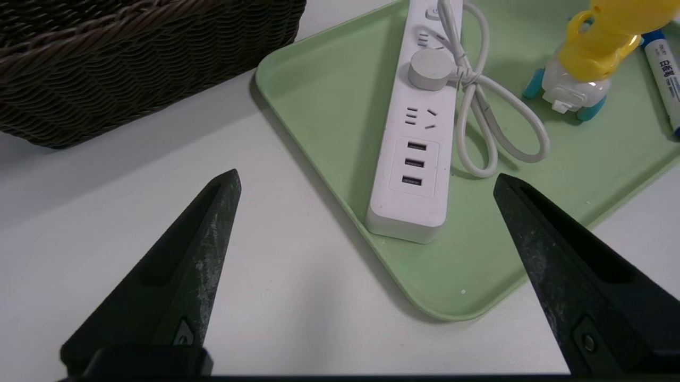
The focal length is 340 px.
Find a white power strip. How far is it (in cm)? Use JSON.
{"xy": [409, 197], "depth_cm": 21.4}
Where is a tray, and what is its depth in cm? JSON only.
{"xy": [324, 78], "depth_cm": 30.4}
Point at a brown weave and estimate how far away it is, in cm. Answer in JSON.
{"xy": [104, 59], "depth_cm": 21.1}
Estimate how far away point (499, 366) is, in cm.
20.0
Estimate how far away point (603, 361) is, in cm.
7.1
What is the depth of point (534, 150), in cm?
27.0
